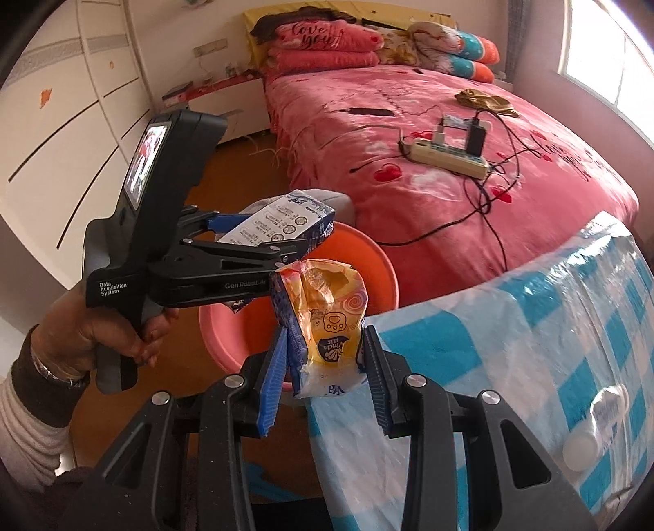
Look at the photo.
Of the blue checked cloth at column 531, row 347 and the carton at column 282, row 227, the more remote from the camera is the carton.
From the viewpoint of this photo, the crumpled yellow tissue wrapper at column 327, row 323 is 0.118 m away.
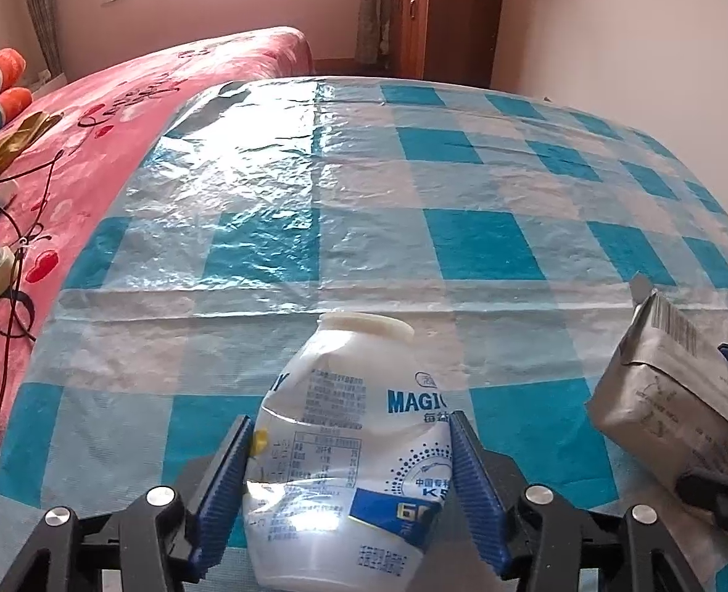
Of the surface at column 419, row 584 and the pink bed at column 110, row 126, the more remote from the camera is the pink bed at column 110, row 126.
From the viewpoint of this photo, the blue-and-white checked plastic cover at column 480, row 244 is 0.191 m away.
